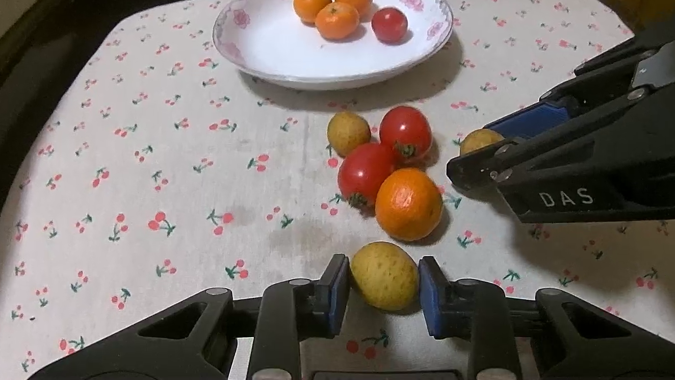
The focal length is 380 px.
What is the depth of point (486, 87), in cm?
26.8
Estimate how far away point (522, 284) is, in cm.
17.7
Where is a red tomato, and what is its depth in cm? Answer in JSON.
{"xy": [388, 21], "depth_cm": 27.3}
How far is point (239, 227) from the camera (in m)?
0.19
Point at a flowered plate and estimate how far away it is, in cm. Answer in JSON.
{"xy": [258, 33], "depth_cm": 28.6}
